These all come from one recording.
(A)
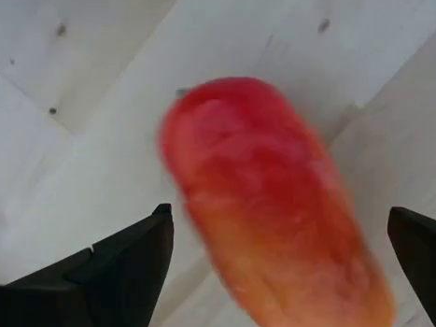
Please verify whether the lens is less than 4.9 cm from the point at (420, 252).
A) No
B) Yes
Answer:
A) No
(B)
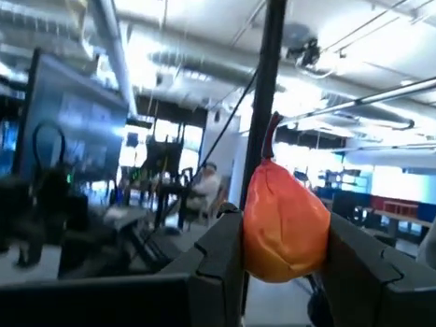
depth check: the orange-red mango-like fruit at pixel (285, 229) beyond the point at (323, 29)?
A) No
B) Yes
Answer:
A) No
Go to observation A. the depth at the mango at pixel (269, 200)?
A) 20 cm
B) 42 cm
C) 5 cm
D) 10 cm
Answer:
D) 10 cm
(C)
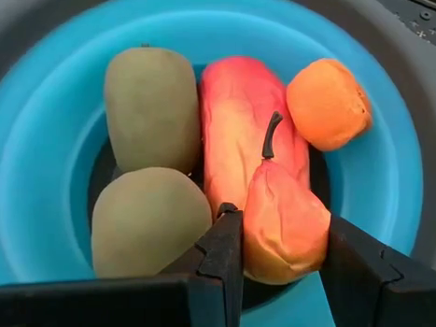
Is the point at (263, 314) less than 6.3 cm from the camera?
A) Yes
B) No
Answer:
B) No
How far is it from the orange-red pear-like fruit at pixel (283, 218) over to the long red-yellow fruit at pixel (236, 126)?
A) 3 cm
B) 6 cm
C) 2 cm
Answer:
B) 6 cm
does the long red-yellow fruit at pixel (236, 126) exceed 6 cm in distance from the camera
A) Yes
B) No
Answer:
A) Yes
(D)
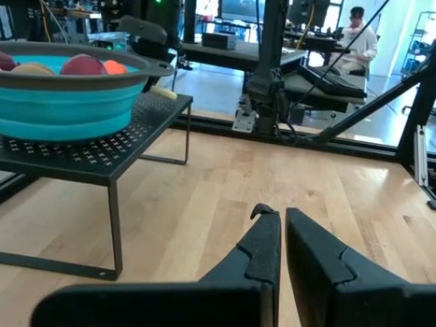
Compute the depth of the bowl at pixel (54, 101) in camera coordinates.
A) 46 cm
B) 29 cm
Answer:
B) 29 cm
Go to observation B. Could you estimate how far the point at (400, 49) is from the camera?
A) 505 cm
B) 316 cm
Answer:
B) 316 cm
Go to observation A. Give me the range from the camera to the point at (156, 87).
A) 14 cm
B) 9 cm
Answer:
A) 14 cm
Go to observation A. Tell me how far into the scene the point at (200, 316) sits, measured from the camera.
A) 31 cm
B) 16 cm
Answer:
B) 16 cm
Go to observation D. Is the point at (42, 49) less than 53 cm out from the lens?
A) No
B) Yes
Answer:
B) Yes
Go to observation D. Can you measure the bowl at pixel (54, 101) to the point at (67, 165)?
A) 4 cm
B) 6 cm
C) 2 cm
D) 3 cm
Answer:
B) 6 cm
